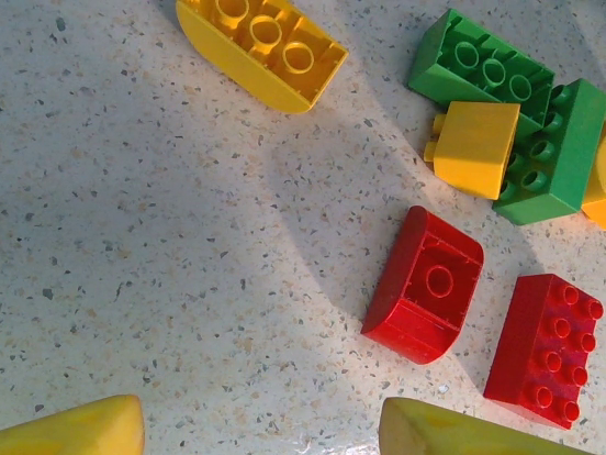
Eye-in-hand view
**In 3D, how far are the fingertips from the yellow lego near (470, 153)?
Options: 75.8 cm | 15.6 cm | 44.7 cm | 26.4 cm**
15.6 cm

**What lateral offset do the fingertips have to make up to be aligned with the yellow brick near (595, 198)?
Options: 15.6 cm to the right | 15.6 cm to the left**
15.6 cm to the right

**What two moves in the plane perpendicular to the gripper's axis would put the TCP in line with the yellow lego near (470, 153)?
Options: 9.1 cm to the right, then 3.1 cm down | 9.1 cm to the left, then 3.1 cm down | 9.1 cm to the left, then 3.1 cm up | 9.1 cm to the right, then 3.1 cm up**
9.1 cm to the right, then 3.1 cm up

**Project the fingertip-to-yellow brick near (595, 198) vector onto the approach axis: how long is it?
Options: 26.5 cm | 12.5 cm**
12.5 cm

